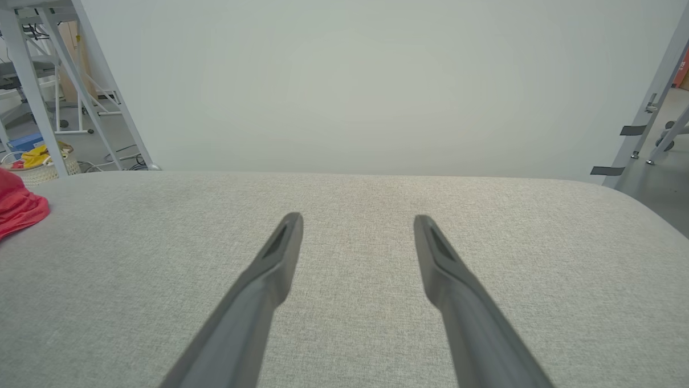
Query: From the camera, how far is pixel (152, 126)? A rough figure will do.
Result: 29 inches
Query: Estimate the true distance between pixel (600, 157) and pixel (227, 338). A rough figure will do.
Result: 31 inches
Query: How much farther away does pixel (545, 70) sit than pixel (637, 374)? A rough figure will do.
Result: 13 inches
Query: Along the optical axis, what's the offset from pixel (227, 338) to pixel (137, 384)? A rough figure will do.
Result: 5 inches
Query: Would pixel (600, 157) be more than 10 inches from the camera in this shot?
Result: yes
